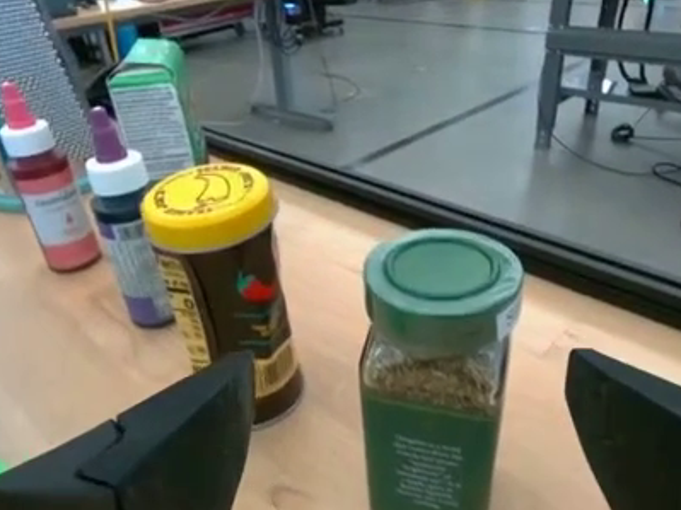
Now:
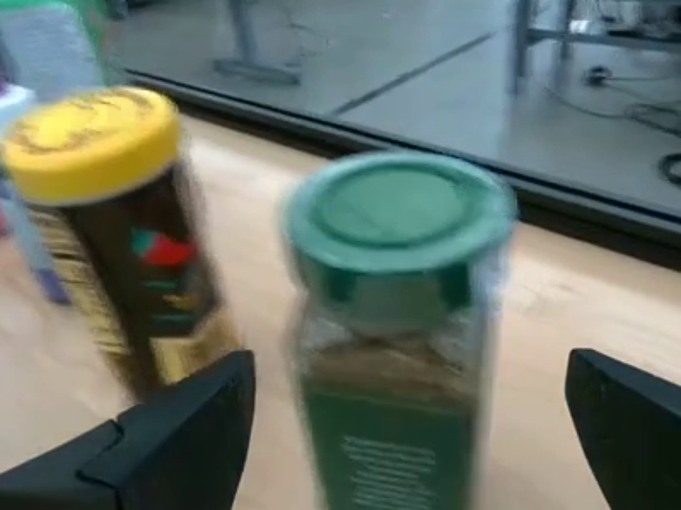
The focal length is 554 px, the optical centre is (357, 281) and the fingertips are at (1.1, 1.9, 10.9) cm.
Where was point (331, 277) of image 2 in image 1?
[395, 316]
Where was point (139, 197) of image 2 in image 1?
[241, 248]
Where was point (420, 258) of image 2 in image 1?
[459, 307]
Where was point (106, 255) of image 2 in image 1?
[209, 290]
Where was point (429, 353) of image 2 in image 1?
[462, 374]
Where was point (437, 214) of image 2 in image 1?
[473, 277]
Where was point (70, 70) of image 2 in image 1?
[166, 135]
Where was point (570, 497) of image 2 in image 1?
[567, 505]
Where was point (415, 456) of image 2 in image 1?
[448, 453]
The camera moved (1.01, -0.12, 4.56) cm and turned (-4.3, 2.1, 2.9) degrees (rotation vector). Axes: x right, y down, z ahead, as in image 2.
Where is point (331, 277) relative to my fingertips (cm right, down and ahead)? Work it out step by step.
Same point in image 1: (395, 316)
Lens distortion: small
Corrected for the turn = (395, 316) rotated by (4.3, -2.1, -2.9) degrees = (375, 273)
Disparity in x = 375 - 331 = 44 px
Pixels from centre = 375 - 357 = 18 px
Depth = (focal length * move right - pixels from centre * move ahead) / disparity = (554 * 1.01 - 18 * 4.56) / 44 = (559.54 - 82.08) / 44 = 477.46 / 44 = 10.9 cm
Right of the camera = (x - centre x) * depth / focal length = (331 - 357) * 10.9 / 554 = -0.5 cm
Down from the camera = (y - centre y) * depth / focal length = (277 - 281) * 10.9 / 554 = -0.1 cm
Offset = (right, down, depth) - fingertips = (-0.5, -0.1, 10.9) - (1.1, 1.9, 10.9) = (-1.6, -2.0, 0.0) cm
Between the fingers? no
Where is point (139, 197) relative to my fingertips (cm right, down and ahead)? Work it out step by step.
Same point in image 1: (241, 248)
Lens distortion: small
Corrected for the turn = (241, 248) rotated by (4.3, -2.1, -2.9) degrees = (216, 212)
Disparity in x = 216 - 139 = 77 px
Pixels from centre = 216 - 357 = -141 px
Depth = (focal length * move right - pixels from centre * move ahead) / disparity = (554 * 1.01 - (-141) * 4.56) / 77 = (559.54 - (-642.96)) / 77 = 1202.5 / 77 = 15.6 cm
Right of the camera = (x - centre x) * depth / focal length = (139 - 357) * 15.6 / 554 = -6.1 cm
Down from the camera = (y - centre y) * depth / focal length = (197 - 281) * 15.6 / 554 = -2.4 cm
Offset = (right, down, depth) - fingertips = (-6.1, -2.4, 15.6) - (1.1, 1.9, 10.9) = (-7.2, -4.3, 4.7) cm
Between the fingers? no
